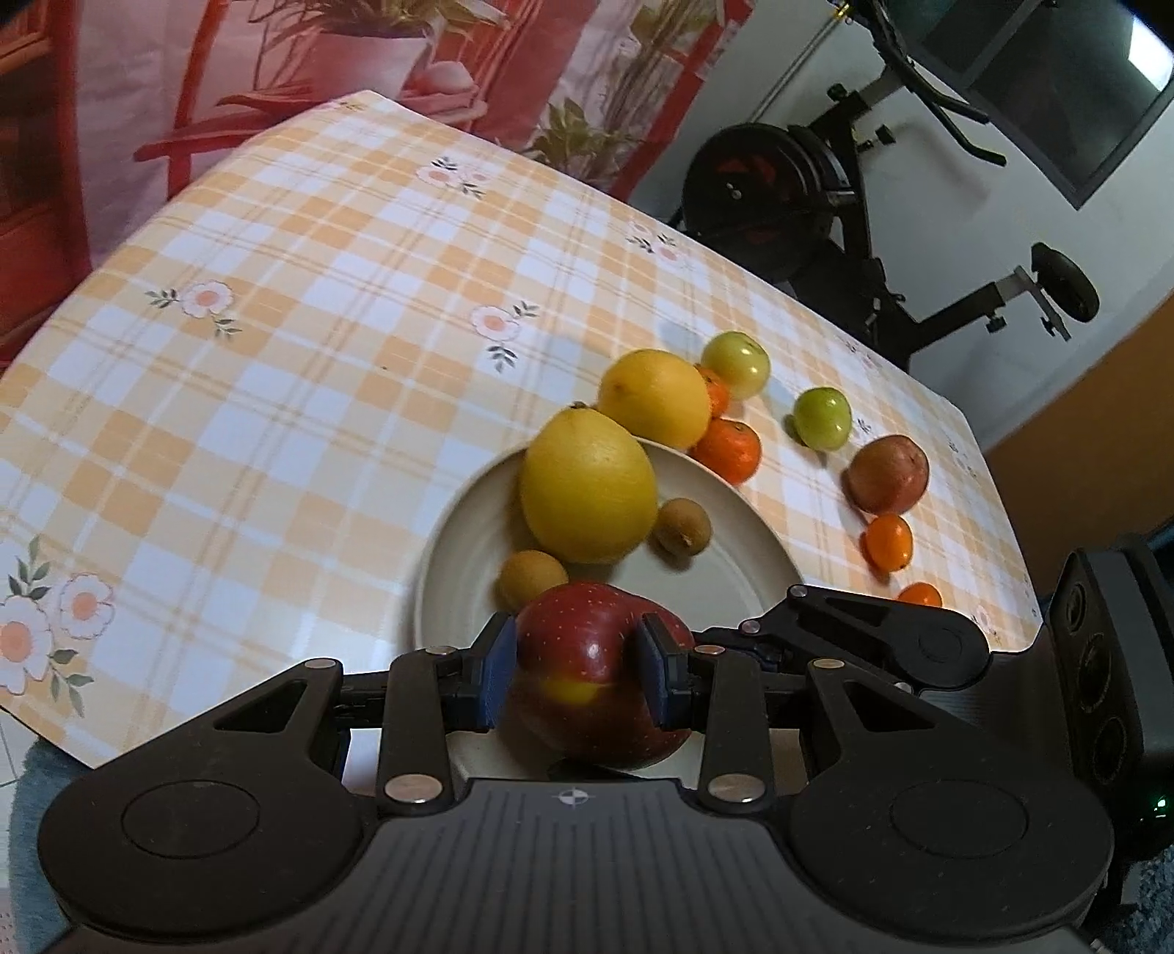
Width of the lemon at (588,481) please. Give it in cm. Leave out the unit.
5.8
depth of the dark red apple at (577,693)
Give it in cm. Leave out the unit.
14.3
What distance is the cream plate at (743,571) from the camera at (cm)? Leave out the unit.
27.7
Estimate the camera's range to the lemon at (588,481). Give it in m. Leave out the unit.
0.203
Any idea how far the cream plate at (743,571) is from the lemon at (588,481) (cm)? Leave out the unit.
12.0
